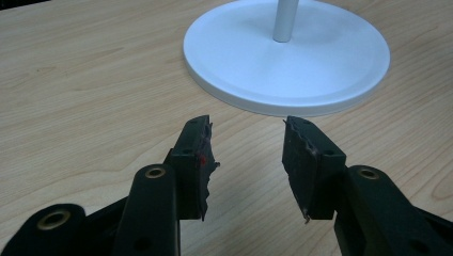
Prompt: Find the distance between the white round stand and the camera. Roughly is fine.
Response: 9in

